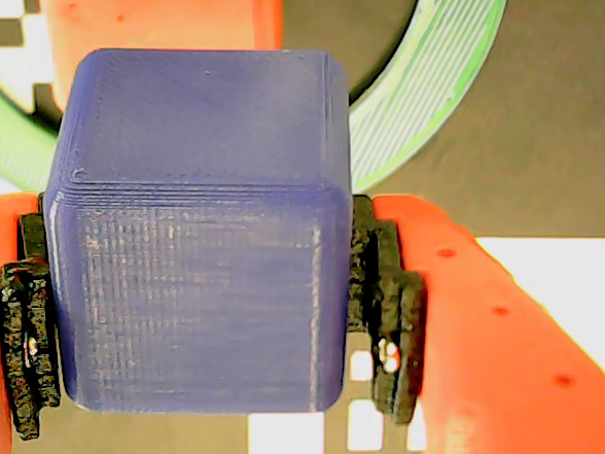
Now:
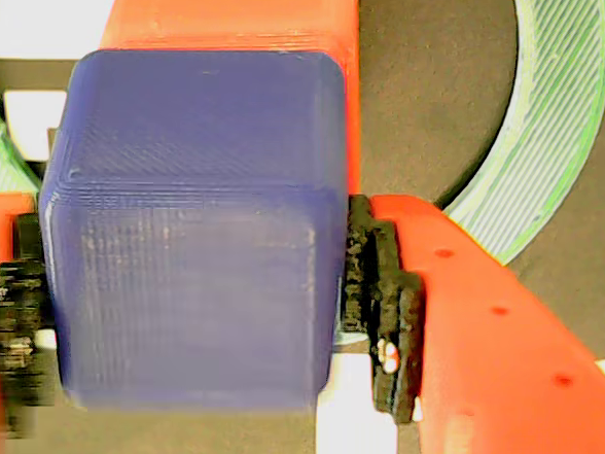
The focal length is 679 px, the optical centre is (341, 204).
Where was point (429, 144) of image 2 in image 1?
[347, 26]
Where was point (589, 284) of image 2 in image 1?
[499, 164]
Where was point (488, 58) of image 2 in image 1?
out of view
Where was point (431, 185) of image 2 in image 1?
[350, 66]
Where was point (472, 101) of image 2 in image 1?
out of view
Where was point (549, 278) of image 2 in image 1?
[463, 158]
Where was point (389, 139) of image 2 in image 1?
[311, 21]
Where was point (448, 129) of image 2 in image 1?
[364, 11]
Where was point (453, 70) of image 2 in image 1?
out of view
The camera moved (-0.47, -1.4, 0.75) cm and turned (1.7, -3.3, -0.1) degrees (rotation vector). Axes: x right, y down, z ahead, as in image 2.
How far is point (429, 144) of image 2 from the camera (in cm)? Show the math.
Same point in image 1: (347, 26)
Lens distortion: small
With the camera's turn undone = (347, 26) rotated by (-1.7, 3.3, 0.1) degrees = (386, 47)
Parallax in y = 47 - 144 = -97 px
Pixels from centre = 47 - 204 = -157 px
Depth = (focal length * move down - pixels from centre * move ahead) / parallax = (679 * (-1.4) - (-157) * 0.75) / (-97) = (-950.6 - (-117.75)) / (-97) = -832.85 / (-97) = 8.6 cm
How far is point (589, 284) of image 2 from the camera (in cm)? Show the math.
Same point in image 1: (499, 164)
Lens distortion: small
With the camera's turn undone = (499, 164) rotated by (-1.7, 3.3, 0.1) degrees = (541, 184)
Parallax in y = 184 - 284 = -100 px
Pixels from centre = 184 - 204 = -20 px
Depth = (focal length * move down - pixels from centre * move ahead) / parallax = (679 * (-1.4) - (-20) * 0.75) / (-100) = (-950.6 - (-15)) / (-100) = -935.6 / (-100) = 9.4 cm
